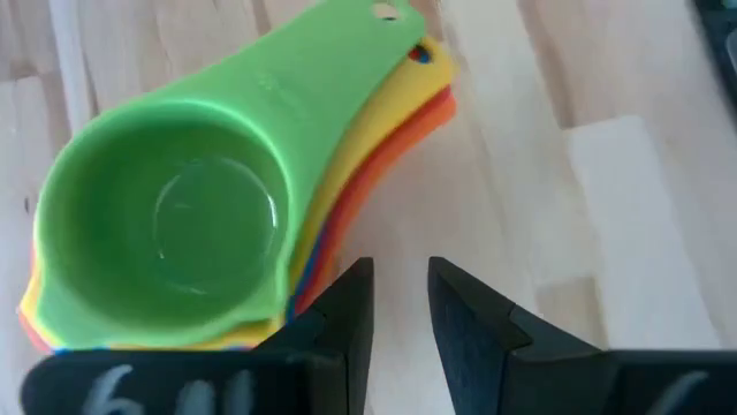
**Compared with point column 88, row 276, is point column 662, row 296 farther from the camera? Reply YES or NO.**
YES.

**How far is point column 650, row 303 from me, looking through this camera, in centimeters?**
17.5 cm.

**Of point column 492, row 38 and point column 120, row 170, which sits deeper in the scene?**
Point column 492, row 38.

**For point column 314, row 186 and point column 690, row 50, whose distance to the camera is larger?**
Point column 690, row 50.

